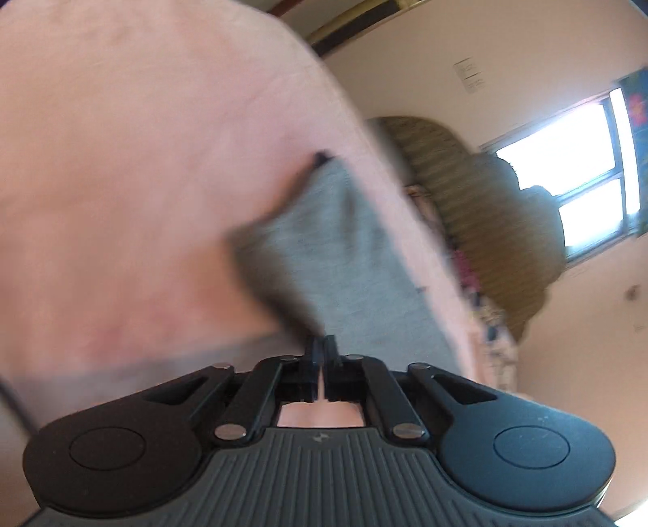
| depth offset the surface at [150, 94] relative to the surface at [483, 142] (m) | -1.141 |
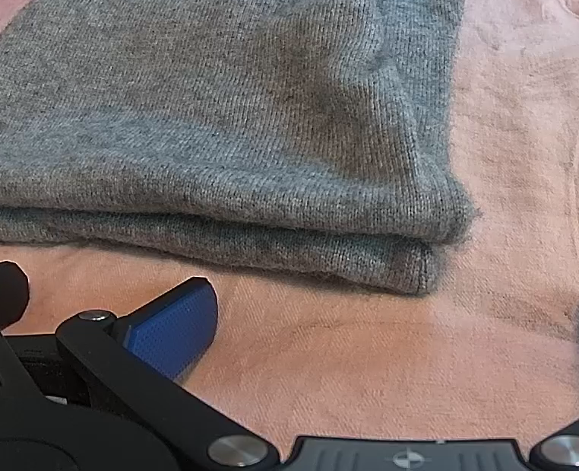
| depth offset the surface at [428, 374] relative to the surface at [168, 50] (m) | -0.072 |
